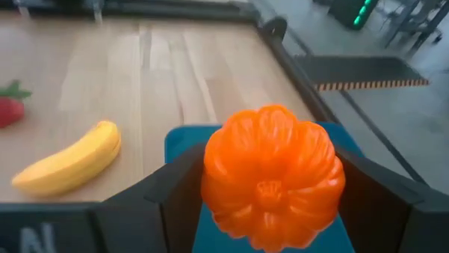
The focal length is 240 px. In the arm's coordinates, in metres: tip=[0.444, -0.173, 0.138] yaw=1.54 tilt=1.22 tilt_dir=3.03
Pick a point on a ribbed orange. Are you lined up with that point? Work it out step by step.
Ribbed orange: pixel (273, 174)
Going straight down, the gripper lands at: (262, 158)
Gap right in the picture ≈ -0.002 m
Gap up in the picture ≈ -0.021 m
Picture right, in the arm's axes = (cos(yaw), sin(yaw)) = (cos(1.54), sin(1.54)) = (0.031, 1.000)
Picture up, in the arm's axes = (-sin(yaw), cos(yaw)) = (-1.000, 0.031)
Move = gap right · picture right + gap up · picture up = -0.002 · (0.031, 1.000) + (-0.021) · (-1.000, 0.031) = (0.021, -0.003) m
Goal = tip + move = (0.444, -0.173) + (0.021, -0.003) = (0.465, -0.176) m
Distance to move = √(0.021² + (-0.003)²) = 0.021 m
Lined up (within 0.02 m)? 0.021 ≥ 0.02, so no
